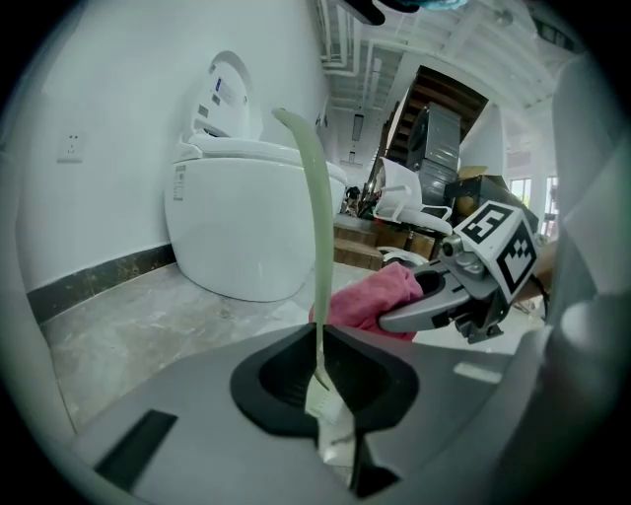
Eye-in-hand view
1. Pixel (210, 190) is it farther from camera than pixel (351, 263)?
No
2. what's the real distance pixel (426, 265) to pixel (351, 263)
81.1 centimetres
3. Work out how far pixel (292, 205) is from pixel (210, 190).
22.0 centimetres
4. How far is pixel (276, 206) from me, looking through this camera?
35.1 centimetres
